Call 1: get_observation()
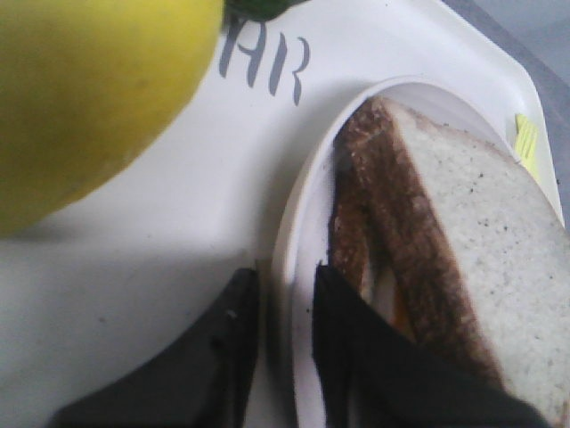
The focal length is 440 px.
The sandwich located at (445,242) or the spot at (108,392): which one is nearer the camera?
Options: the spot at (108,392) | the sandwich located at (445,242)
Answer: the spot at (108,392)
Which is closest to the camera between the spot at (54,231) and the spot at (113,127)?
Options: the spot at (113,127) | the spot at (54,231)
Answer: the spot at (113,127)
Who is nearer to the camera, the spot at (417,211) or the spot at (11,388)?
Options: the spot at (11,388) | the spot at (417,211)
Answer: the spot at (11,388)
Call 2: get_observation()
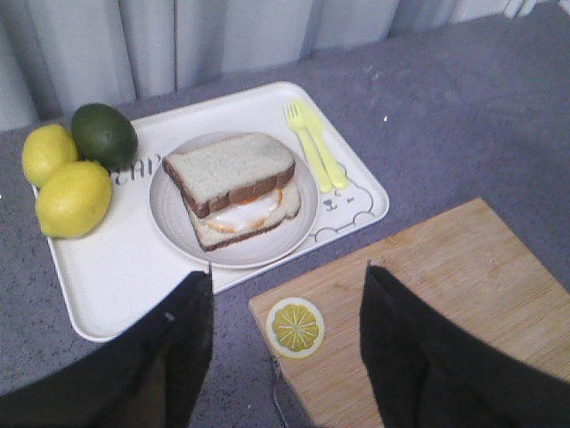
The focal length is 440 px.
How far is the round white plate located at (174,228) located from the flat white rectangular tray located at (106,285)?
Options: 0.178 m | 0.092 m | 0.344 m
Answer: 0.092 m
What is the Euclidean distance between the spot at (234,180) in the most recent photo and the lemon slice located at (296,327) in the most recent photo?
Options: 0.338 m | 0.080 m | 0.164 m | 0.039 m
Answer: 0.164 m
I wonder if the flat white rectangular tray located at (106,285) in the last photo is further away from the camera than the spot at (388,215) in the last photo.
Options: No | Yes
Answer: No
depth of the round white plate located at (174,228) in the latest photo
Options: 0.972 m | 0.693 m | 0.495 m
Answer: 0.495 m
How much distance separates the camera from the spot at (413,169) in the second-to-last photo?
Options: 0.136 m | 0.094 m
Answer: 0.136 m
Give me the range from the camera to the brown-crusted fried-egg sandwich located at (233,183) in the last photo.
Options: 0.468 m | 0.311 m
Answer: 0.468 m
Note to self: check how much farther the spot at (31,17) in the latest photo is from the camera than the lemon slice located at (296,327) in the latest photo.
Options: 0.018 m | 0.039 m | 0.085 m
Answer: 0.085 m
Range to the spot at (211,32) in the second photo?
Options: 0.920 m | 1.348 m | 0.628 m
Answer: 0.628 m
